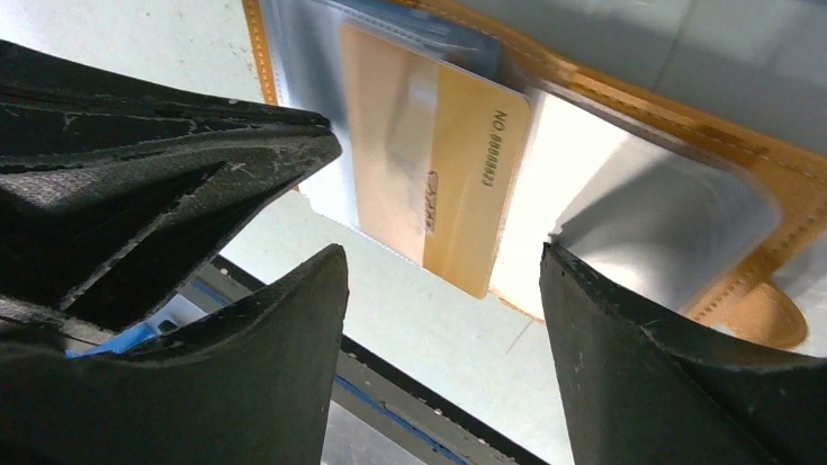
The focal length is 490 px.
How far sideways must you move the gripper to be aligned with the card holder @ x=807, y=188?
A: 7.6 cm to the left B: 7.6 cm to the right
B: 7.6 cm to the right
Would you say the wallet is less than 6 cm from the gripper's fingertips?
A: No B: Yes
B: Yes
